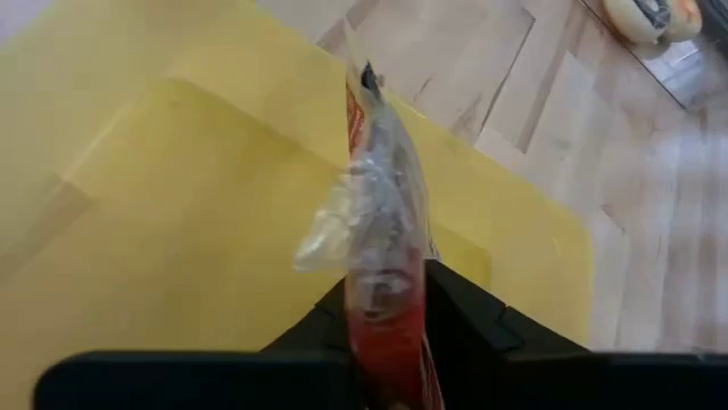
Before approaching the packet @ <381, 228>, the arm must first move 0.7cm left and 2.8cm up.
